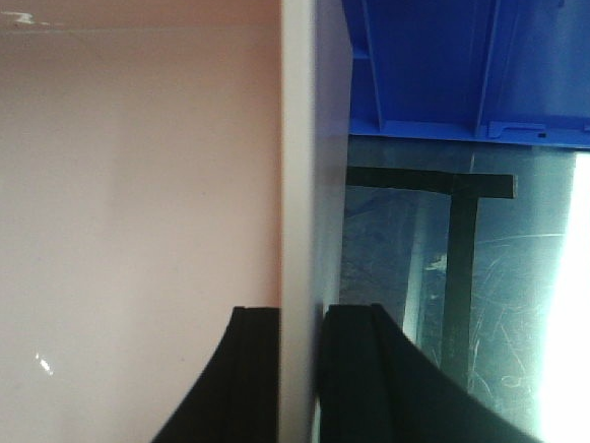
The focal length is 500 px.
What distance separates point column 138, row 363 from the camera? 20.0 cm
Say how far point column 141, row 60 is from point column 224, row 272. 9.0 cm
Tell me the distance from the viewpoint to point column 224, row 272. 19.6 cm
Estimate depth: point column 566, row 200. 33.8 cm
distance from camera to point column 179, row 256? 19.8 cm
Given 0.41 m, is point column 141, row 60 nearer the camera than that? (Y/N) Y
